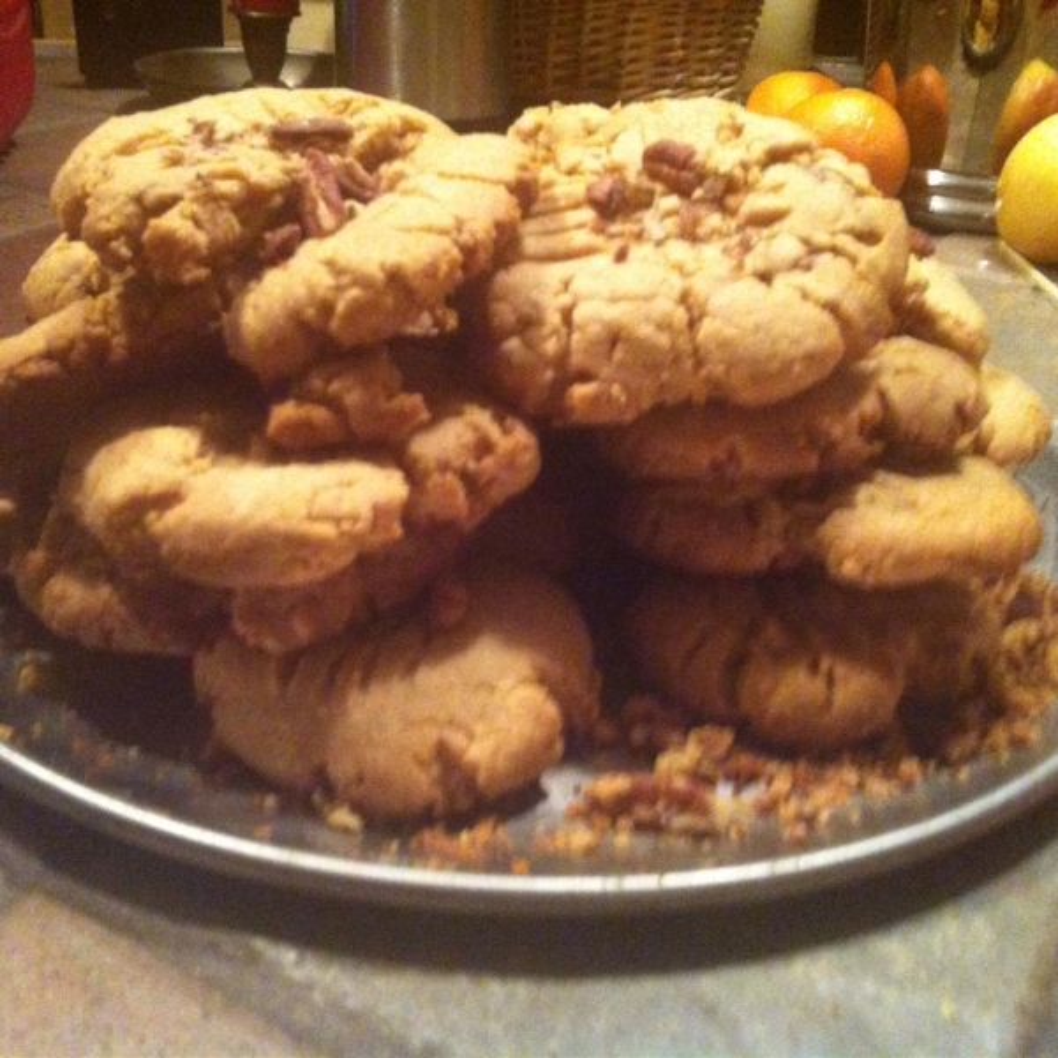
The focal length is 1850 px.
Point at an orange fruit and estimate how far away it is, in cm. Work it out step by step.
Location: (861, 133)
Edges: (810, 96), (908, 168)
Span in pixels = √((908 - 810)² + (168 - 96)²) = 122 px
True span ≈ 5.1 cm
Depth = focal length · true span / span in pixels = 1850 · 5.1 / 122 = 77.3 cm
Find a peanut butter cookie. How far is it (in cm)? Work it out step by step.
Location: (847, 524)
Edges: (618, 531), (1041, 524)
Span in pixels = √((1041 - 618)² + (531 - 524)²) = 423 px
True span ≈ 8.3 cm
Depth = focal length · true span / span in pixels = 1850 · 8.3 / 423 = 36.3 cm
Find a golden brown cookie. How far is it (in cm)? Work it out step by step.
Location: (685, 263)
Edges: (484, 295), (907, 228)
Span in pixels = √((907 - 484)² + (295 - 228)²) = 428 px
True span ≈ 8.4 cm
Depth = focal length · true span / span in pixels = 1850 · 8.4 / 428 = 36.3 cm
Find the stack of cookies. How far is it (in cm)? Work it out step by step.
Location: (771, 417)
Edges: (602, 110), (930, 702)
Span in pixels = √((930 - 602)² + (702 - 110)²) = 677 px
True span ≈ 13.4 cm
Depth = focal length · true span / span in pixels = 1850 · 13.4 / 677 = 36.6 cm
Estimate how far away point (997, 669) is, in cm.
37.6
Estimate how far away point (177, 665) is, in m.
0.380
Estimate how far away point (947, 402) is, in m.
0.376
